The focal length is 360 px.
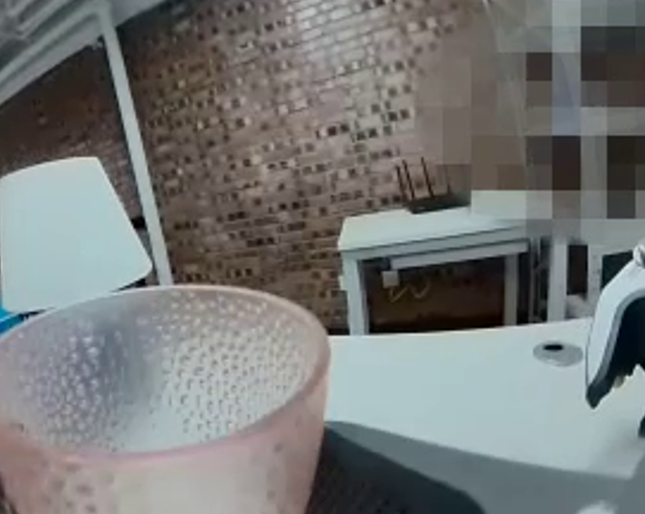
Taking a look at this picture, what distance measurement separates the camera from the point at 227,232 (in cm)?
226.1

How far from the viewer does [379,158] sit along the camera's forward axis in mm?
2046

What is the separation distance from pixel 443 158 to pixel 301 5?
1122 mm

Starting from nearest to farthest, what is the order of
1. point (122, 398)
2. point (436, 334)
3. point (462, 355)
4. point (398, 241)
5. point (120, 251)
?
point (122, 398)
point (120, 251)
point (462, 355)
point (436, 334)
point (398, 241)

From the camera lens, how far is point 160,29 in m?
1.95

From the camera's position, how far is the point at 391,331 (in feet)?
7.31

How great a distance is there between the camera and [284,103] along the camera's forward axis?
2.02 metres

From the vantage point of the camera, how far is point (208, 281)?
2367 mm

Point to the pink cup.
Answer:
(155, 462)

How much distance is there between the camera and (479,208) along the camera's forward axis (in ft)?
4.93

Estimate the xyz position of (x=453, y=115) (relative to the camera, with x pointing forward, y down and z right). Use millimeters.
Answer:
(1940, -709, 713)

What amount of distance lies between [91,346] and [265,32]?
89.17 inches

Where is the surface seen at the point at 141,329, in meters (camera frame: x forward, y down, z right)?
(0.091, 0.021, -0.049)

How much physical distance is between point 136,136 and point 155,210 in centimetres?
51.7

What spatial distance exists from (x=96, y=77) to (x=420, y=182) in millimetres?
2261

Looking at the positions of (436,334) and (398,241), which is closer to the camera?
(436,334)

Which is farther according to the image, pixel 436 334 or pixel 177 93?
pixel 177 93

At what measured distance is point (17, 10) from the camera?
1.51 m
